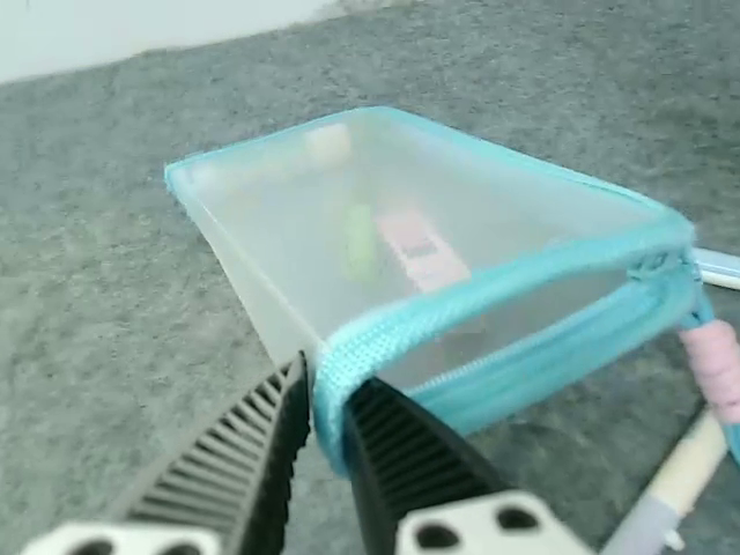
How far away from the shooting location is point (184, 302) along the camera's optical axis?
0.807 ft

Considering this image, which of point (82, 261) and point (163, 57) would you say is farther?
point (163, 57)

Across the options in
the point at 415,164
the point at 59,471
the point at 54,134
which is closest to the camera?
the point at 59,471

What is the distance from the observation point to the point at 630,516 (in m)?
0.164

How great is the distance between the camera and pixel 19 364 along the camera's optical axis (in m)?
0.236

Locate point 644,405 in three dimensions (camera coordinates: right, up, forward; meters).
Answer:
(0.099, -0.045, 0.188)

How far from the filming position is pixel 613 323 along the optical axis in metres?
0.140

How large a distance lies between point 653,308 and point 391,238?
9.7 cm

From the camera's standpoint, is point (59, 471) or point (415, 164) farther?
point (415, 164)

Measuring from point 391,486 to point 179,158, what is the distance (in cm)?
27.6

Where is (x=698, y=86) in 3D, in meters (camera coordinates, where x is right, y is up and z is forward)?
(0.185, 0.108, 0.293)

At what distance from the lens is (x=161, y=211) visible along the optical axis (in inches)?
11.30

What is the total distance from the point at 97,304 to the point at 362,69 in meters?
0.219

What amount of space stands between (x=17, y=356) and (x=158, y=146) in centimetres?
14.8

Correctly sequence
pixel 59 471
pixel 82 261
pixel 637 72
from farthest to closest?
pixel 637 72
pixel 82 261
pixel 59 471

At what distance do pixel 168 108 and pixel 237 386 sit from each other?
222 millimetres

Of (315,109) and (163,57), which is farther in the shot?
(163,57)

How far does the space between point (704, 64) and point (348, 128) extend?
213 mm

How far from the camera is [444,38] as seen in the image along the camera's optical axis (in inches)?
14.04

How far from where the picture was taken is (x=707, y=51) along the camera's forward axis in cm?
31.1

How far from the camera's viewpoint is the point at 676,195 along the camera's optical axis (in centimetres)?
24.7

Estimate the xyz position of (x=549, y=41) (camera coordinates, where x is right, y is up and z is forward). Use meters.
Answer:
(0.117, 0.153, 0.338)

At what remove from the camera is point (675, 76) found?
30.0 cm
